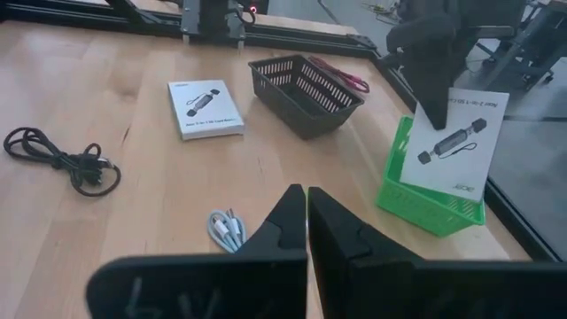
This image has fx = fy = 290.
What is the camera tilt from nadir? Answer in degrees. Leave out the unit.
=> 46
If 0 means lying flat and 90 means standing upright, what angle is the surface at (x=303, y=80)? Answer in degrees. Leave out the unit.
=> 77
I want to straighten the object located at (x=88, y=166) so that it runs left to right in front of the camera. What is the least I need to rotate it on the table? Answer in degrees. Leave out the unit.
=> 23
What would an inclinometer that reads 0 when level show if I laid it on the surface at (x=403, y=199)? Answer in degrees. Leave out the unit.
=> 81
